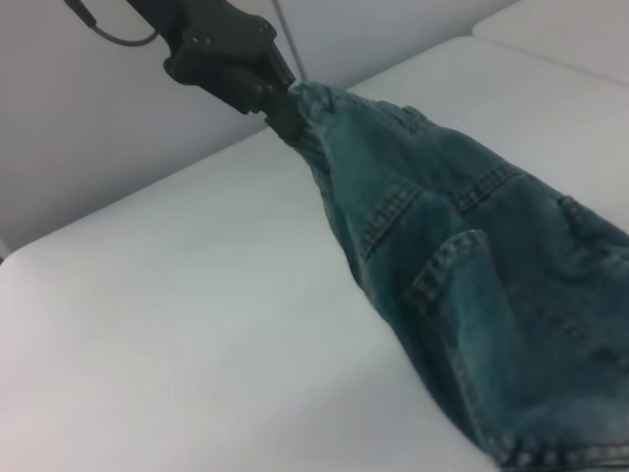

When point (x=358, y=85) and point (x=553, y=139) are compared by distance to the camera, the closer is point (x=553, y=139).
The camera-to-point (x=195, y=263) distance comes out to 25.2 inches.
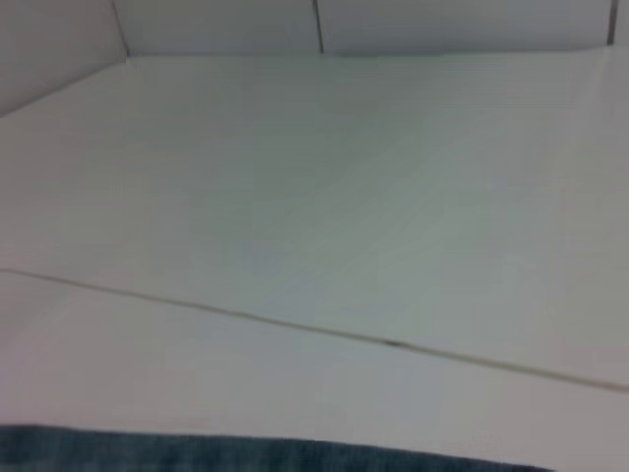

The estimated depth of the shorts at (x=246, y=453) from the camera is 11.6 inches.
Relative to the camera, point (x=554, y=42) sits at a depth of 29.9 inches.
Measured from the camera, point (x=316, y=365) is 13.4 inches away.
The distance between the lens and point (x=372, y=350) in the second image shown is 13.5 inches.
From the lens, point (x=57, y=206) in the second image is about 22.9 inches away.
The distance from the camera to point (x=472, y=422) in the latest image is 11.5 inches.
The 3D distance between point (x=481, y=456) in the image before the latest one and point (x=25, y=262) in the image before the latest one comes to 22.7 inches.
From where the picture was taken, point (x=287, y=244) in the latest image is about 18.0 inches away.
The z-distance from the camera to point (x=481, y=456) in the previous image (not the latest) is 14.5 inches.
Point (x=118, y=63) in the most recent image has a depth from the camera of 40.2 inches.
